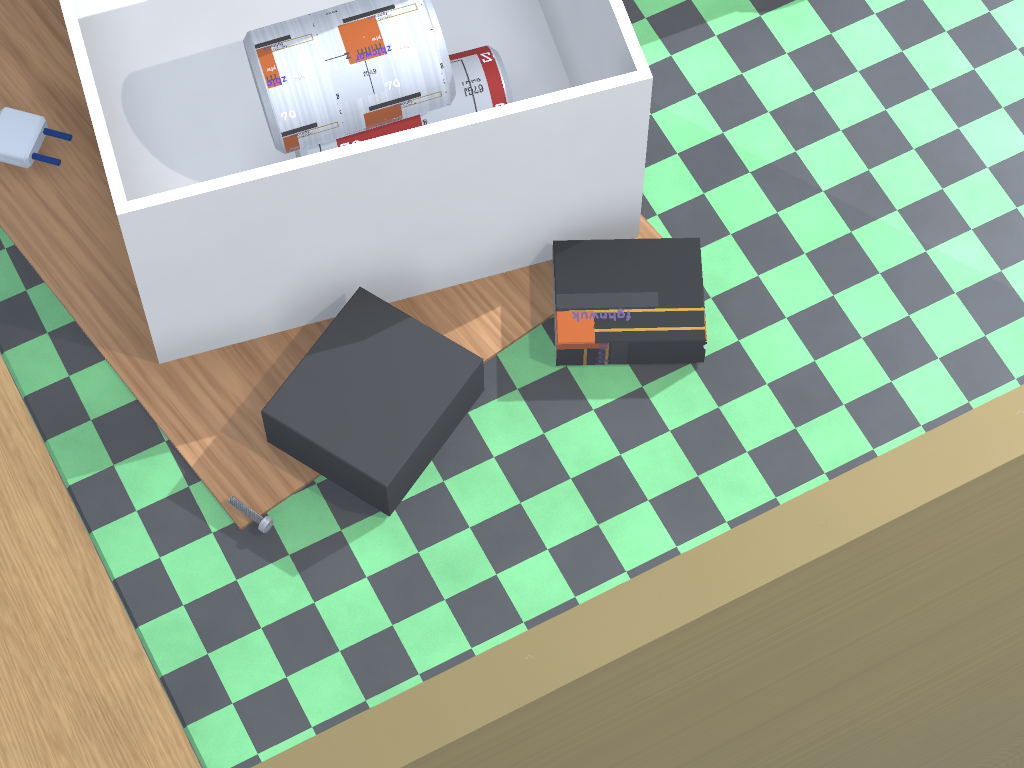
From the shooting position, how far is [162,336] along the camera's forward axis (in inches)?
54.74

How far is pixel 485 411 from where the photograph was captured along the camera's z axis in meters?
1.41

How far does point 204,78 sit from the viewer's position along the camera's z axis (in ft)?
4.94

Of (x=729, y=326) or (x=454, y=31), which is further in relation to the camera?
(x=454, y=31)

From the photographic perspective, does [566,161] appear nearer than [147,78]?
Yes

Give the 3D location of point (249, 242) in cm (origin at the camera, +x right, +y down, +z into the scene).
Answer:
(-14.6, -7.9, 132.9)

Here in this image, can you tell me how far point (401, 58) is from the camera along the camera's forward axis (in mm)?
1366

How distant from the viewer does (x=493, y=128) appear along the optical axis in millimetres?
1302

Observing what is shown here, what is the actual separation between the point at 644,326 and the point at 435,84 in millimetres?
186

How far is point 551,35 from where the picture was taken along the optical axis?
1.52 metres

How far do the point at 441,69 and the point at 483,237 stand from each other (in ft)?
0.34

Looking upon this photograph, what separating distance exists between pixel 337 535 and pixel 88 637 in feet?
2.37

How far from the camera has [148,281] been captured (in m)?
1.33

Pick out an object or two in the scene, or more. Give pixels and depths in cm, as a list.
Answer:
- charger (25, 138): 147.2 cm

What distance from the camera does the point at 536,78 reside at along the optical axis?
1.51 meters

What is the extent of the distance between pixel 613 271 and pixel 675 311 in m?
0.04

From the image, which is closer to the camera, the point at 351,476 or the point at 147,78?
the point at 351,476

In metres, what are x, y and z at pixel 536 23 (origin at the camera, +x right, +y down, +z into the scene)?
(0.016, -0.231, 1.526)
